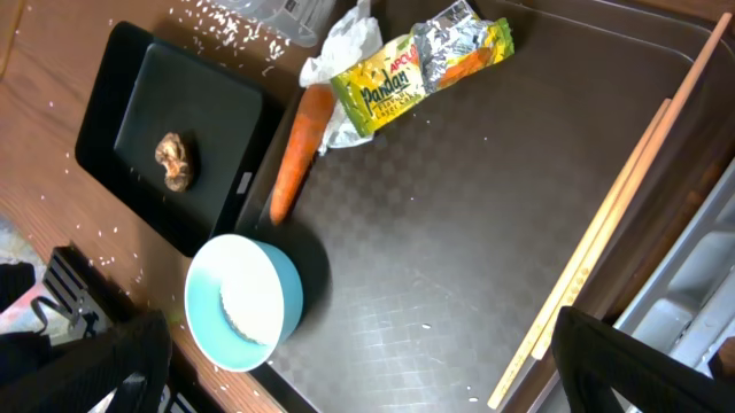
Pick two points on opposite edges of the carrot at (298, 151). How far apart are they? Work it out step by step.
Actual span: about 13.4 cm
Edge pixels: (272, 221), (324, 85)
Apparent span = sqrt((324 - 272)^2 + (221 - 85)^2) = 146 px
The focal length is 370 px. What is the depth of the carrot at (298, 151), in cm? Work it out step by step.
Distance = focal length * actual span / apparent span = 370 * 13.4 / 146 = 34.0 cm
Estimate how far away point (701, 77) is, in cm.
22.1
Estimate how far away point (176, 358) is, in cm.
42.8
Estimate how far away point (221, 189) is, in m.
0.404
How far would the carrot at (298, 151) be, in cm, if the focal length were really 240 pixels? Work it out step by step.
Distance = focal length * actual span / apparent span = 240 * 13.4 / 146 = 22.0 cm
